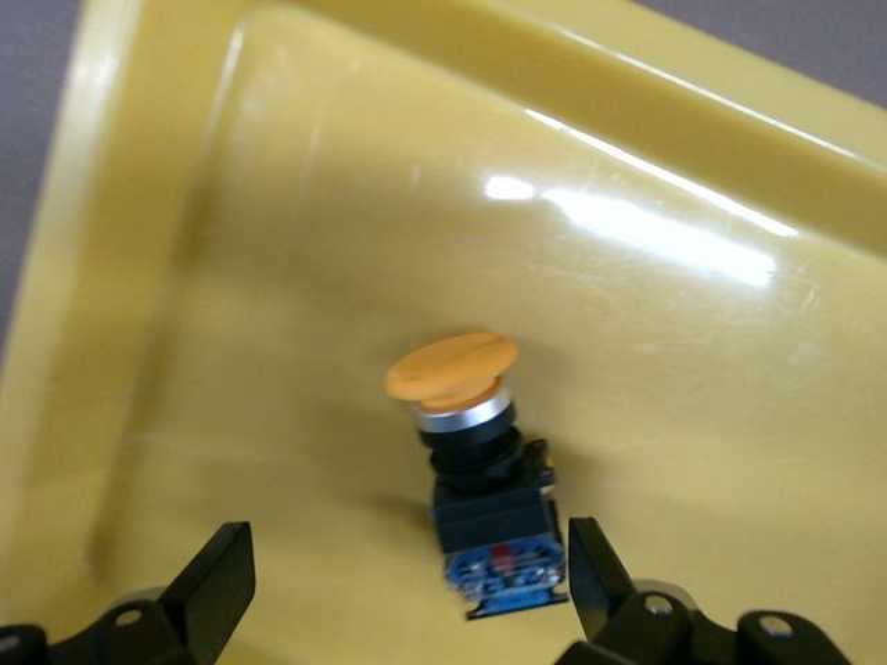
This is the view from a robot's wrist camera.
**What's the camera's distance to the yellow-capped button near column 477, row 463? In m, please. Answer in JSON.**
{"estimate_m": 0.15}

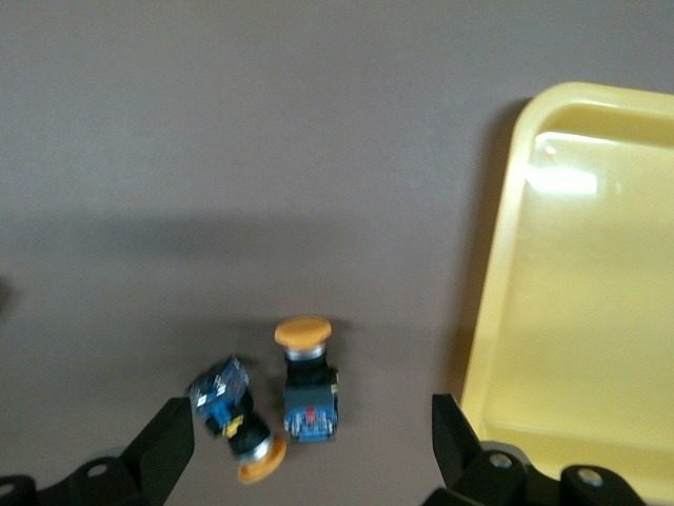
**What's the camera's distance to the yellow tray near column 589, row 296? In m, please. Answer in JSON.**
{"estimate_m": 0.29}

